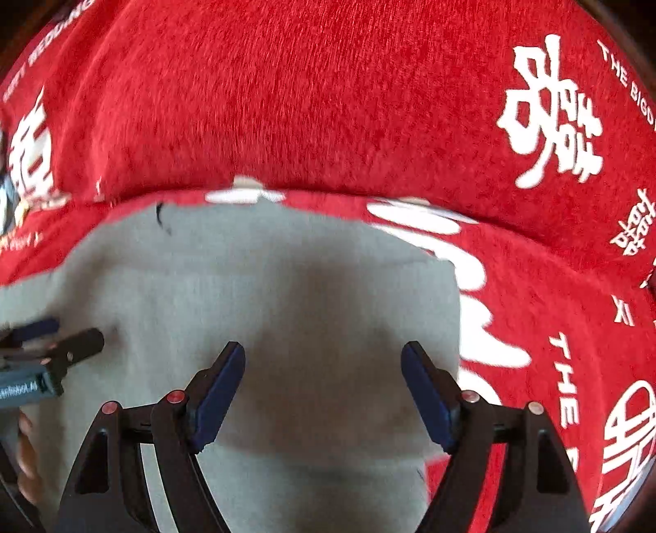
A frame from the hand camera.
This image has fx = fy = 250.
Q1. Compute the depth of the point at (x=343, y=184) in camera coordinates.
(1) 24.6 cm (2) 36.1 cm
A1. 1

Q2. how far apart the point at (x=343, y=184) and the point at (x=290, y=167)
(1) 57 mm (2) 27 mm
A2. 1

